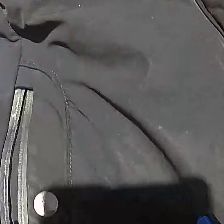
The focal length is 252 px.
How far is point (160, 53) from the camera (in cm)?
16.0
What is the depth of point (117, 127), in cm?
15.2
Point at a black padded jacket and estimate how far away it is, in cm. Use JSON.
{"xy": [138, 42], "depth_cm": 16.3}
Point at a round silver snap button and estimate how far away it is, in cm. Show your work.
Location: (45, 203)
Edges: (46, 191), (46, 217)
Apparent span = 217 − 191 = 26 px
Real span ≈ 1.5 cm
Depth = focal length × real span / apparent span = 252 × 1.5 / 26 = 14.5 cm
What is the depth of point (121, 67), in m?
0.16
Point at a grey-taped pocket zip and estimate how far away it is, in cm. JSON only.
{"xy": [16, 164], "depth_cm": 15.5}
